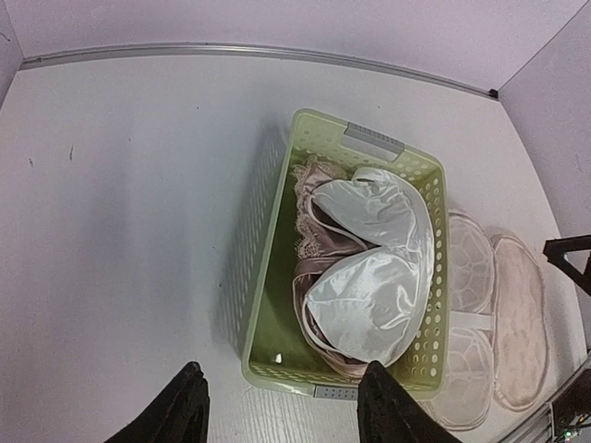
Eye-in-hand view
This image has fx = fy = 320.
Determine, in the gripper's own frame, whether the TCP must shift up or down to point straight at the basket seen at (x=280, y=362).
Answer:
down
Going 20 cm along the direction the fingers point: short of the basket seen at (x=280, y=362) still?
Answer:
No.
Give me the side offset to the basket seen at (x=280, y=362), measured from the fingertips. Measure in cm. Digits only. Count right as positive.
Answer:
-0.7
